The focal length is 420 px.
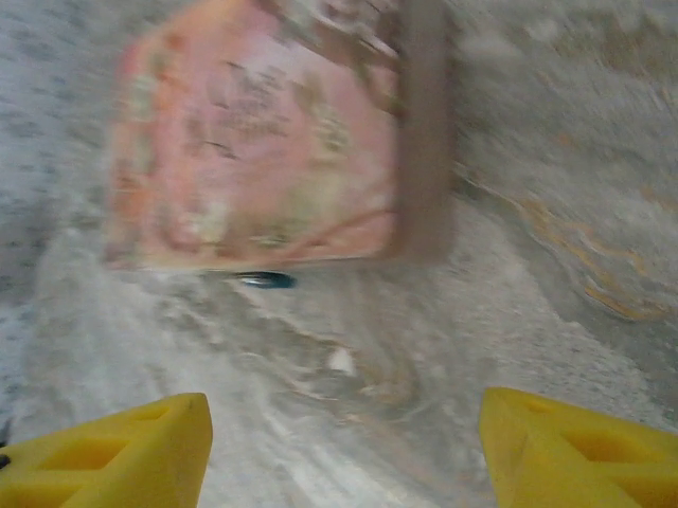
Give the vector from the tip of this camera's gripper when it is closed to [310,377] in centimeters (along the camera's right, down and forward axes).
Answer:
(-2.2, 5.3, 20.4)

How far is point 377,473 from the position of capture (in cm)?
26.1

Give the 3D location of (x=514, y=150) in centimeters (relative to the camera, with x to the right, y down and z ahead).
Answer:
(9.8, -5.9, 23.2)

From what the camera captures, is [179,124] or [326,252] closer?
[326,252]

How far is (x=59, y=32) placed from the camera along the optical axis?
2.031 ft

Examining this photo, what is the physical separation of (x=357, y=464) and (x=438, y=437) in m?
0.062

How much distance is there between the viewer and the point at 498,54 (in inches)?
9.54

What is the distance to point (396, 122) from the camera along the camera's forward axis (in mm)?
182

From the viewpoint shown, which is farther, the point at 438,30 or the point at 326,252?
the point at 438,30

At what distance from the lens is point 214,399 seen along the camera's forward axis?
353 millimetres

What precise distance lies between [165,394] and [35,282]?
0.345m

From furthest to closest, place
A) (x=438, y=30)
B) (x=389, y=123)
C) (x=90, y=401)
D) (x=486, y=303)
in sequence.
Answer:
(x=90, y=401) > (x=438, y=30) > (x=486, y=303) > (x=389, y=123)

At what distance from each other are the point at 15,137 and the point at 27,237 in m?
0.148

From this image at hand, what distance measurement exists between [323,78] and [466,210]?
11.1 centimetres

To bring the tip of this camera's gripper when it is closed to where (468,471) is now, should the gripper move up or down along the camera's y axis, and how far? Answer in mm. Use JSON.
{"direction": "down", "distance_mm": 87}

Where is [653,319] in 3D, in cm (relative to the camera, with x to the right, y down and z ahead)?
(14.5, 3.0, 19.0)

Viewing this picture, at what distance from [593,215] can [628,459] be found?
6.71 inches

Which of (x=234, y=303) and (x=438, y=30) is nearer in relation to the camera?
(x=438, y=30)

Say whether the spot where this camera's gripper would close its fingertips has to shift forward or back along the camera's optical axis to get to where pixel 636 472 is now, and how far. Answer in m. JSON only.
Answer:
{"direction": "back", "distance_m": 0.035}

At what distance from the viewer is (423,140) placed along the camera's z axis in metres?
0.206

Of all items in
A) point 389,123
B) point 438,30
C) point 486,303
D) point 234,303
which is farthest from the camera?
point 234,303

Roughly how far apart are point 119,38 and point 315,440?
52.4 cm

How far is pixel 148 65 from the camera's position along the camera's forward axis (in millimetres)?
297

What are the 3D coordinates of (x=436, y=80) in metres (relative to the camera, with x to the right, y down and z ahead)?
(0.055, -0.098, 0.233)

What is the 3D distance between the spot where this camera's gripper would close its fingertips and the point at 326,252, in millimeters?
107

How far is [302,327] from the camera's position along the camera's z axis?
0.306 meters

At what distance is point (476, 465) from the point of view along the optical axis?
0.228m
